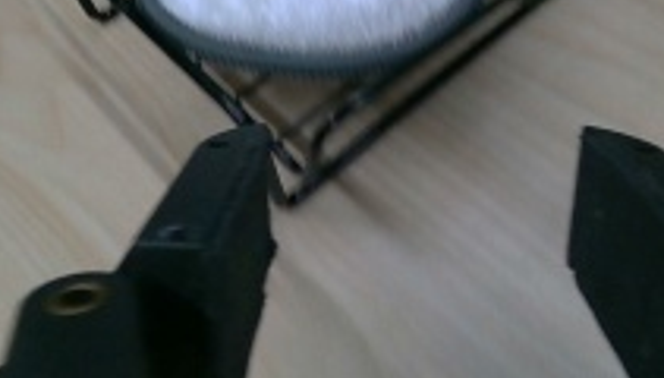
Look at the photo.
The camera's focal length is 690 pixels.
the point at (476, 133) z distance from camera: 20.1 cm
viewer distance to the point at (420, 111): 20.7 cm
the point at (212, 222) depth: 7.6 cm
camera-to-point at (231, 212) distance: 7.9 cm
depth at the point at (89, 67): 23.0 cm
the point at (505, 140) range from camera: 19.9 cm
distance from camera to the point at (36, 326): 6.5 cm
